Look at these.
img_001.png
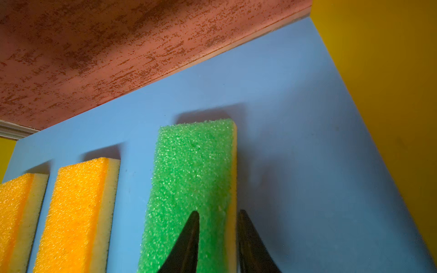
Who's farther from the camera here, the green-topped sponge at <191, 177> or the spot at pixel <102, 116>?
the spot at pixel <102, 116>

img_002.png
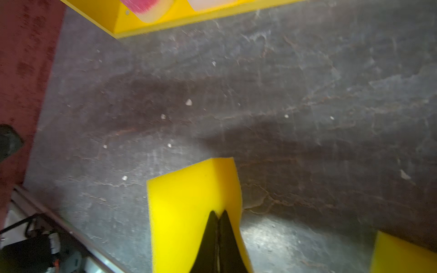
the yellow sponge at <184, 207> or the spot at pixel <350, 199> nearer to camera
the yellow sponge at <184, 207>

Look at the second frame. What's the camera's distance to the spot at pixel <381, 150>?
125 mm

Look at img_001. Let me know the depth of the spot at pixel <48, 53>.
333 mm

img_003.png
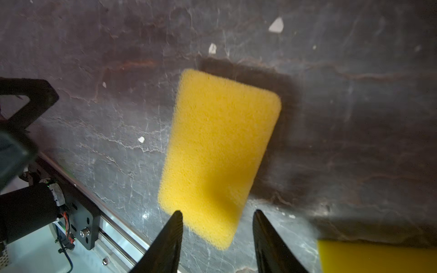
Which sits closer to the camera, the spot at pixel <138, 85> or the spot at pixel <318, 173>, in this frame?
the spot at pixel <318, 173>

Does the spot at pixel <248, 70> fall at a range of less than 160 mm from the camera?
yes

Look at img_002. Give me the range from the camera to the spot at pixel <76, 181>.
310 mm

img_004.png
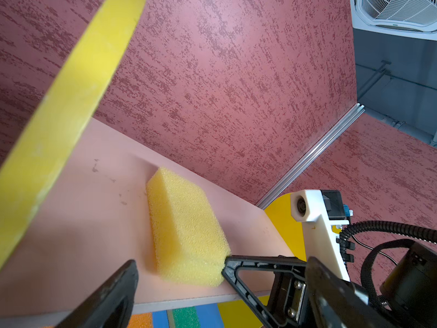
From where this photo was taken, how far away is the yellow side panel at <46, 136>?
57 mm

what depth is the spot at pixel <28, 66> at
309 mm

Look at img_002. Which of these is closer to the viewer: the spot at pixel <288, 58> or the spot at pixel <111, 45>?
the spot at pixel <288, 58>

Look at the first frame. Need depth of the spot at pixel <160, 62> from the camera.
402 mm

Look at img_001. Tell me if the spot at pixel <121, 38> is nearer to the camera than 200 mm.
no

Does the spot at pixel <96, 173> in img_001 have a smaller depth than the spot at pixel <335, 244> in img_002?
no

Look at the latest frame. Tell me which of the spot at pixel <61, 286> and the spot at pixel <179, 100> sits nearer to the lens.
the spot at pixel <61, 286>

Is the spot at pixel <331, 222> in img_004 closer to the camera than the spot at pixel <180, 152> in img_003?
no

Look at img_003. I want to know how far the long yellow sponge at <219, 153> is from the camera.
106 mm

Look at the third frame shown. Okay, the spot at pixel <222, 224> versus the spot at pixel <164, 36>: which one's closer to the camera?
the spot at pixel <222, 224>

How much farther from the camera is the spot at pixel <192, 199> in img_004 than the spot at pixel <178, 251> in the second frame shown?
106 mm

